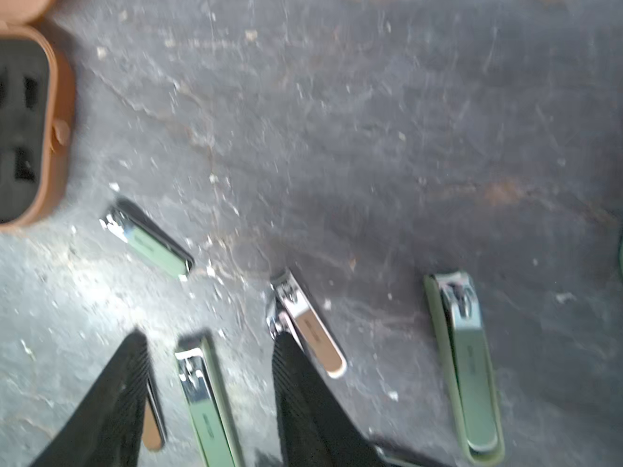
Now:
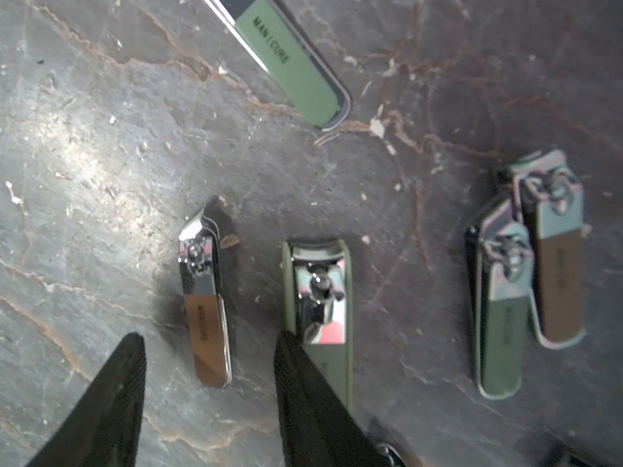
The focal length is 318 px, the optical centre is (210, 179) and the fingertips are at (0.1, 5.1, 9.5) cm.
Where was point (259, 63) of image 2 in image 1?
[142, 253]
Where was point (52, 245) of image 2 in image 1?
[50, 375]
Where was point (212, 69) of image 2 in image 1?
[123, 258]
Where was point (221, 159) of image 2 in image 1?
[137, 304]
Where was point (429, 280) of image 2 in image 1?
[261, 351]
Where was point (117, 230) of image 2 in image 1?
[86, 357]
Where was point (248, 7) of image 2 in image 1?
[130, 232]
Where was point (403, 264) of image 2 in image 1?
[244, 343]
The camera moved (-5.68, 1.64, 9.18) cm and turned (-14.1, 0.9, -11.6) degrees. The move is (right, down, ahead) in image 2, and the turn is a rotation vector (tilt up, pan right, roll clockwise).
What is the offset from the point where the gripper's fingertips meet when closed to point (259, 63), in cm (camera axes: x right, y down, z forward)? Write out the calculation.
Match in image 1: (142, 253)
Lens distortion: small
Corrected for the turn = (142, 253) rotated by (14.1, -0.9, 11.6) degrees = (133, 159)
Parallax in x = 133 - 259 = -126 px
Pixels from centre = 133 - 210 = -77 px
Depth = (focal length * move right - pixels from centre * move ahead) / parallax = (318 * (-5.68) - (-77) * 9.18) / (-126) = (-1806.24 - (-706.86)) / (-126) = -1099.38 / (-126) = 8.7 cm
Right of the camera: about 1.3 cm
Down from the camera: about -3.0 cm
From the fingertips = (right, down, depth) - fingertips = (1.3, -3.0, 8.7) - (0.1, 5.1, 9.5) = (1.2, -8.1, -0.8) cm
If I closed now, would that point be between the fingertips? no
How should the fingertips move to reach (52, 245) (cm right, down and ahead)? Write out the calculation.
Match in image 1: (50, 375)
Lens distortion: small
Corrected for the turn = (50, 375) rotated by (14.1, -0.9, 11.6) degrees = (34, 249)
Parallax in x = 34 - 52 = -18 px
Pixels from centre = 34 - 210 = -176 px
Depth = (focal length * move right - pixels from centre * move ahead) / parallax = (318 * (-5.68) - (-176) * 9.18) / (-18) = (-1806.24 - (-1615.68)) / (-18) = -190.56 / (-18) = 10.6 cm
Right of the camera = (x - centre x) * depth / focal length = (52 - 210) * 10.6 / 318 = -5.3 cm
Down from the camera = (y - centre y) * depth / focal length = (245 - 179) * 10.6 / 318 = 2.2 cm
From the fingertips = (right, down, depth) - fingertips = (-5.3, 2.2, 10.6) - (0.1, 5.1, 9.5) = (-5.4, -2.9, 1.1) cm
If I closed now, would that point be between the fingertips? no
